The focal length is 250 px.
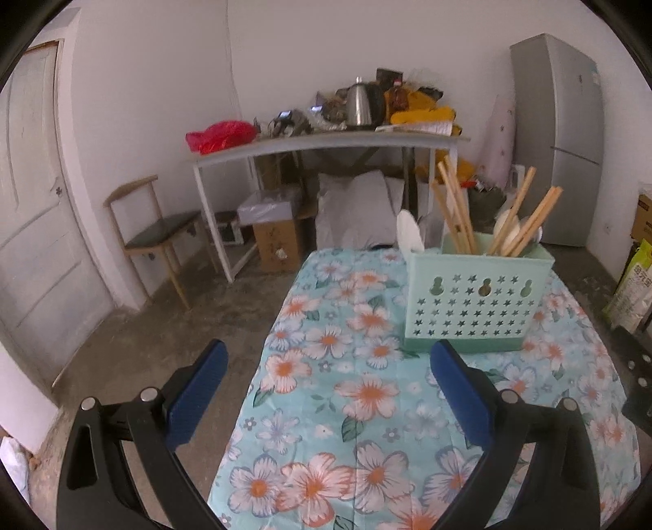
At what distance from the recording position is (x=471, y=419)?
0.212 feet

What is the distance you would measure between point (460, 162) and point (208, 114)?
204.1cm

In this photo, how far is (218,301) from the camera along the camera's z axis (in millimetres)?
1197

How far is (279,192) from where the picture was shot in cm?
131.7

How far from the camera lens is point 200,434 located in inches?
24.51

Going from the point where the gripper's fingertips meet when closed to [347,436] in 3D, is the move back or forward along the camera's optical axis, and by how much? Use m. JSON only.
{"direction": "forward", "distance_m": 0.079}

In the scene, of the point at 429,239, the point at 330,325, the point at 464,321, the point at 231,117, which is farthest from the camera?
the point at 231,117

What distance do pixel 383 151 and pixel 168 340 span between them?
1.792m

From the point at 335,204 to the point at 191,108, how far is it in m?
1.372

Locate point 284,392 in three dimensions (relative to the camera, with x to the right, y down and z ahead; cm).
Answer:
(-4.7, 13.2, 25.7)

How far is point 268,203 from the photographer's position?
116.5 centimetres

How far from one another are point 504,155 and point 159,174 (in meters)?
2.489

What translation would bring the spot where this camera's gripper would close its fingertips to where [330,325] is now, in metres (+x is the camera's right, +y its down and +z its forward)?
(0.006, 0.036, 0.216)

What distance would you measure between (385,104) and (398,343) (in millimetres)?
880

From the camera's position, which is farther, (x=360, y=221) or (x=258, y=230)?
(x=360, y=221)

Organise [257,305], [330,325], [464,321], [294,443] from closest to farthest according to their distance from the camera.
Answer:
[294,443] < [464,321] < [330,325] < [257,305]

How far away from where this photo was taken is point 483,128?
149.0 cm

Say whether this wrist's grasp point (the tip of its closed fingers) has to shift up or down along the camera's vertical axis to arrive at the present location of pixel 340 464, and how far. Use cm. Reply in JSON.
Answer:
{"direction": "down", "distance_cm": 14.0}

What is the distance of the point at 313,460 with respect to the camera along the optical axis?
18.9cm

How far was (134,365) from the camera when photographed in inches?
33.58

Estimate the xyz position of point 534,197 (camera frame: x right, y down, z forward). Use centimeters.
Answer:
(153.7, -56.8, 130.6)

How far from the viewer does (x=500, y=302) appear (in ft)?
0.781

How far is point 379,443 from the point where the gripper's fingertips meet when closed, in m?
0.156

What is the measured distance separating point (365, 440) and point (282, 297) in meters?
1.018

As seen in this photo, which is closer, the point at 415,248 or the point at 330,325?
the point at 415,248

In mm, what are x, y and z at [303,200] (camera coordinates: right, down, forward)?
(-127, -416, 1365)
